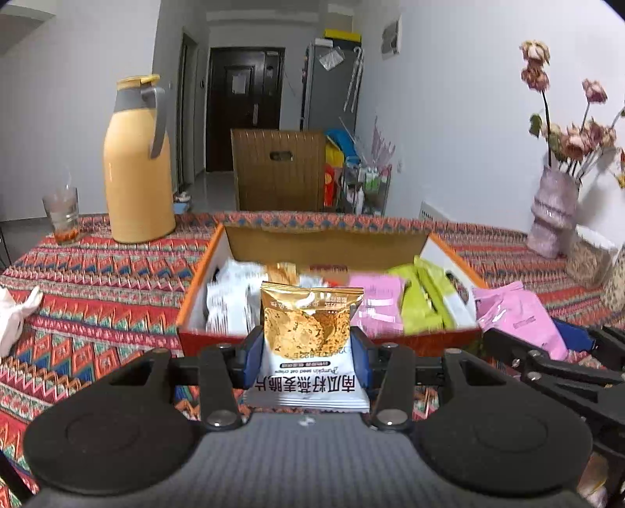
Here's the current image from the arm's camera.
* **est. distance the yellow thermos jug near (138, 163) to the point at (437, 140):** 1461 millimetres
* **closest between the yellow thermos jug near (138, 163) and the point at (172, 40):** the yellow thermos jug near (138, 163)
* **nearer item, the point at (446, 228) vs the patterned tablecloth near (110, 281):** the patterned tablecloth near (110, 281)
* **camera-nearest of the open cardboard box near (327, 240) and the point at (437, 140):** the open cardboard box near (327, 240)
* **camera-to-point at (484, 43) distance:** 836 millimetres
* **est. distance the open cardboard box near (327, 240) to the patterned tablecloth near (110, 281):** 338 millimetres
